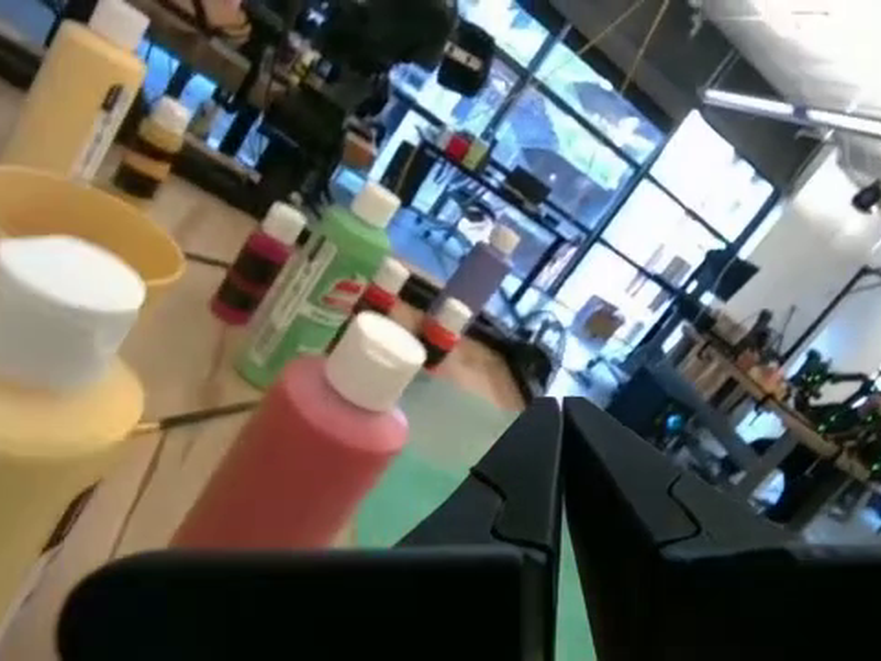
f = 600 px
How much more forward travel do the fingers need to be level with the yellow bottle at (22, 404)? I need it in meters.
about 0.010 m
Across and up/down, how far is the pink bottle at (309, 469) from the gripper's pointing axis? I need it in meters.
left: 0.076 m, down: 0.053 m
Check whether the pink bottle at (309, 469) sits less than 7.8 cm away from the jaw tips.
no
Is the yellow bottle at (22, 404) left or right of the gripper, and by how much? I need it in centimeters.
left: 11.0 cm
